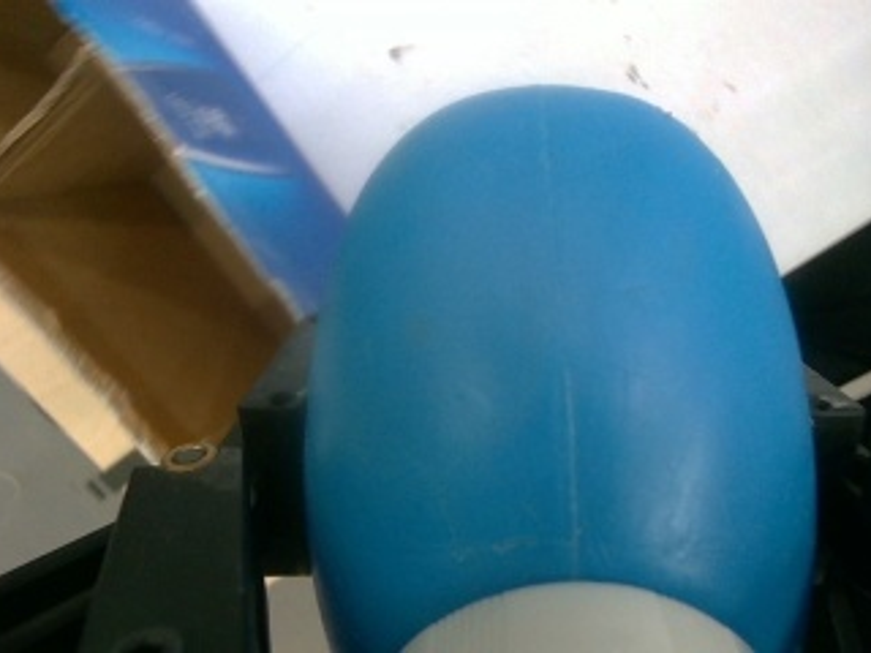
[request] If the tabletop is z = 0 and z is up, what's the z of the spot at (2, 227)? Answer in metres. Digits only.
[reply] 0.142
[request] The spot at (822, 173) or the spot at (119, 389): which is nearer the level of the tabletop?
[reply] spot at (822, 173)
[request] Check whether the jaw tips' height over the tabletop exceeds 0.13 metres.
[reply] Yes.
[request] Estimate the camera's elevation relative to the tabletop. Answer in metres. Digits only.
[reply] 0.391
